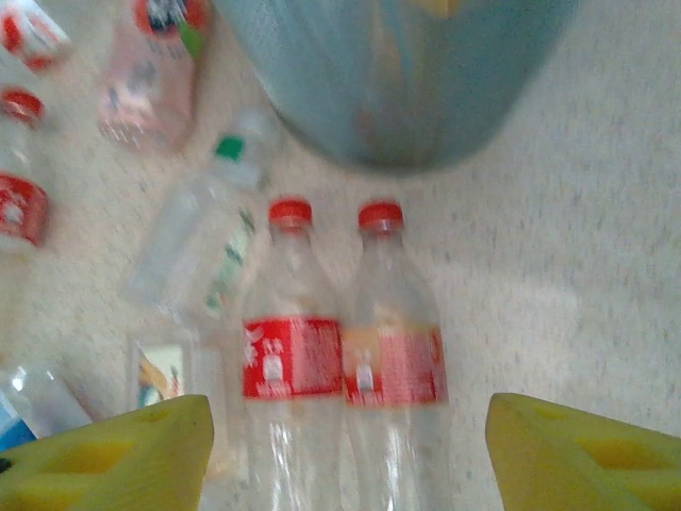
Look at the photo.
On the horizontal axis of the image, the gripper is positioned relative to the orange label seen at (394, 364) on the left.
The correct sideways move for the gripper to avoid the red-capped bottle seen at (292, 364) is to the right.
